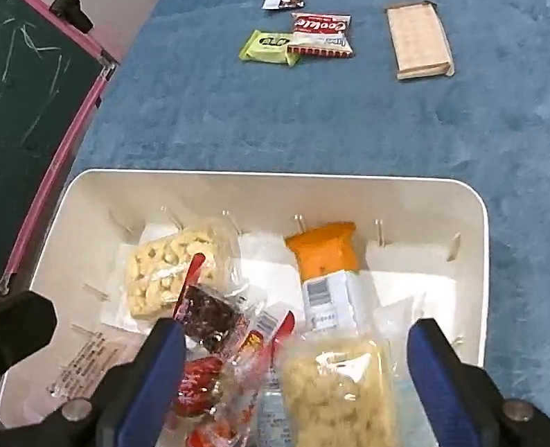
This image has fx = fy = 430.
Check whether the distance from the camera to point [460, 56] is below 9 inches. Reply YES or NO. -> NO
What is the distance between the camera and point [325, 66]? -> 16.7 inches
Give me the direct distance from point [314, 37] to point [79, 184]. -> 11.0 inches
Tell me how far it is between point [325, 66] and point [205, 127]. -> 5.6 inches
